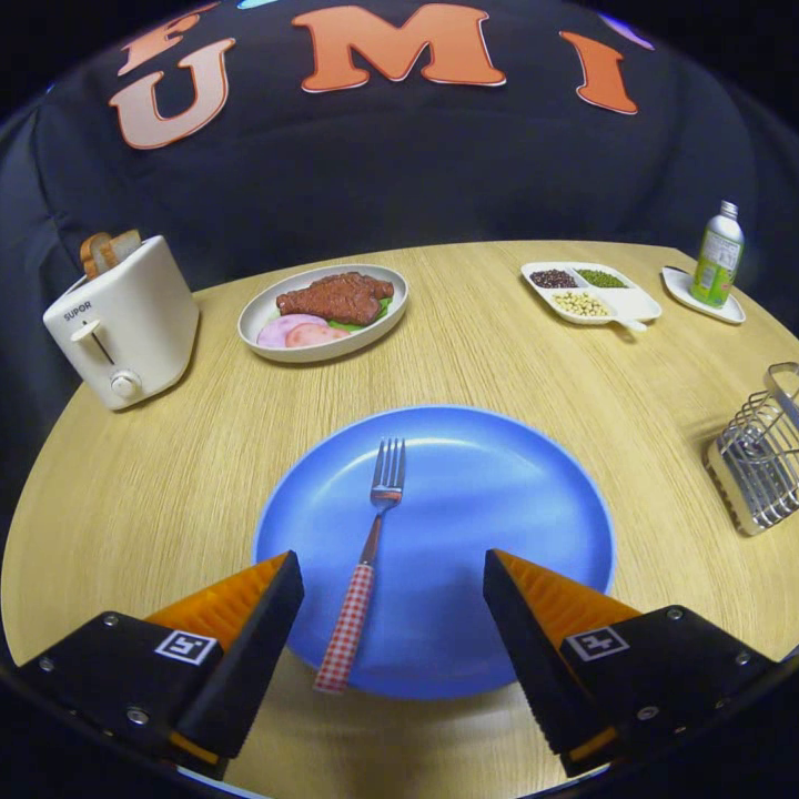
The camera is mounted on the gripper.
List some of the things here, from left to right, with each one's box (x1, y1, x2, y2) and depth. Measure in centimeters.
- white toaster: [43, 235, 200, 409]; 28.2 cm
- white divided plate: [237, 264, 408, 363]; 40.3 cm
- blue plate: [254, 406, 613, 700]; 22.1 cm
- fork with checkered handle: [313, 438, 405, 694]; 22.2 cm
- white divided plate: [522, 262, 663, 332]; 32.9 cm
- white divided plate: [661, 266, 747, 324]; 37.9 cm

